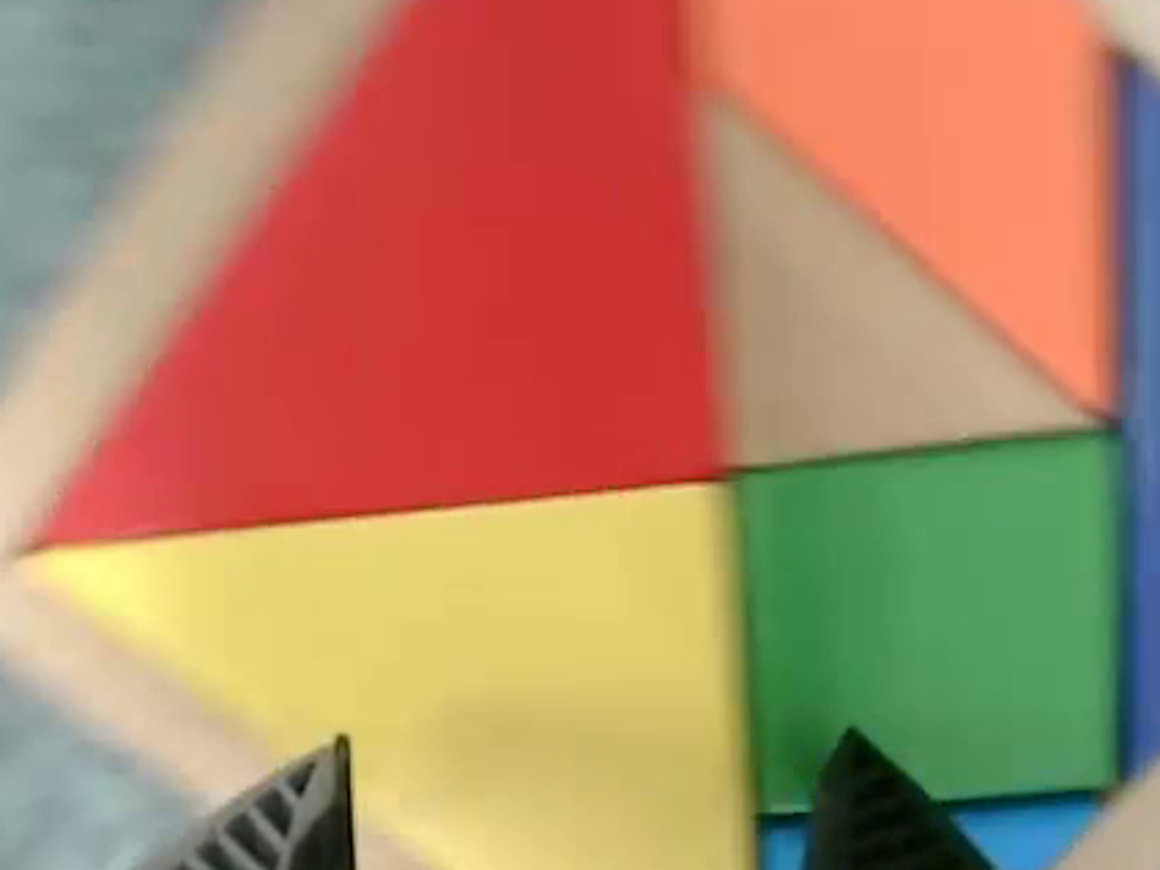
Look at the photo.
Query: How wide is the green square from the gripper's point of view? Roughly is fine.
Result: About 4 centimeters.
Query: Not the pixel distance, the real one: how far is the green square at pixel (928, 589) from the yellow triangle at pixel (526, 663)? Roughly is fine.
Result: The distance is about 4 centimeters.
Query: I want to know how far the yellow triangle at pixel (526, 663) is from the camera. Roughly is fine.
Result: 12 centimeters.
